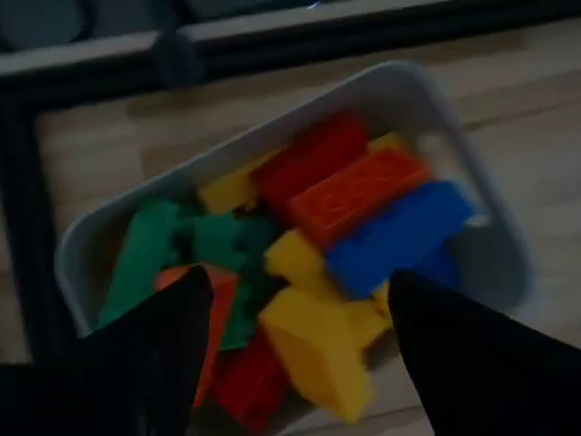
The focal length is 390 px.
How far is pixel x=333, y=417 from me, looking through this camera?
Answer:
25.0 cm.
How far is pixel x=193, y=166 from me, looking through this camera?
Answer:
17.2 cm.
How far is pixel x=87, y=323 from me, looking through this camera?
Answer:
15.6 cm.
How far is pixel x=176, y=73 from me, looking through this camera?
Answer:
22.8 cm.
How far is pixel x=72, y=22 from me, looking through this camera?
Answer:
24.1 cm.
How far is pixel x=425, y=26 from me, looking through this camera?
Answer:
26.6 cm.
what is distance between pixel x=193, y=166 and pixel x=176, y=73
Answer:
8.8 cm.
What's the camera depth reading for pixel x=456, y=90?
Answer:
28.3 cm.
